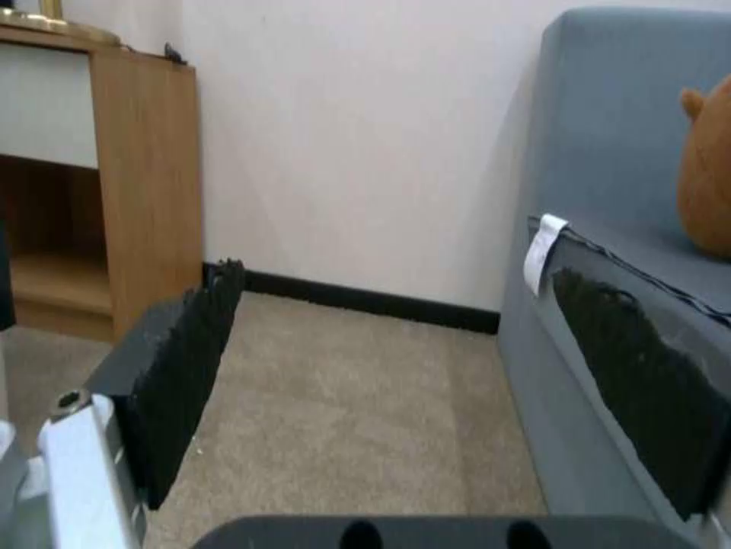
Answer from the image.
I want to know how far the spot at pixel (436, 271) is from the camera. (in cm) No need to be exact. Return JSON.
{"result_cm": 99}
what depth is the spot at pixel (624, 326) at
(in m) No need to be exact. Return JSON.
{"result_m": 0.10}
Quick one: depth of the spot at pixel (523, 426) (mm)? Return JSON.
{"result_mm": 660}
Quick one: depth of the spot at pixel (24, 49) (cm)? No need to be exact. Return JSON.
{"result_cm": 65}
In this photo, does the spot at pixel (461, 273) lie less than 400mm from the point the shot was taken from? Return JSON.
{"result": false}
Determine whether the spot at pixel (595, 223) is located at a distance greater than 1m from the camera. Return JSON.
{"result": false}
